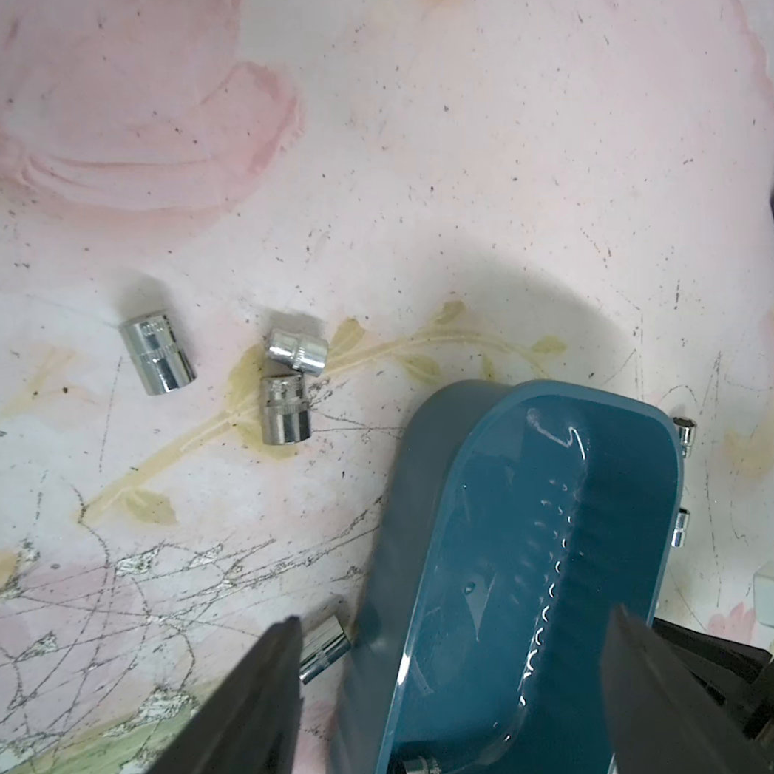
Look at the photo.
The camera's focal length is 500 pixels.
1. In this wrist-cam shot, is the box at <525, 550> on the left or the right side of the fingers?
right
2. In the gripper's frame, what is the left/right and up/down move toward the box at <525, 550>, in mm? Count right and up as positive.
43, -148
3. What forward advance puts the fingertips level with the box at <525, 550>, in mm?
168
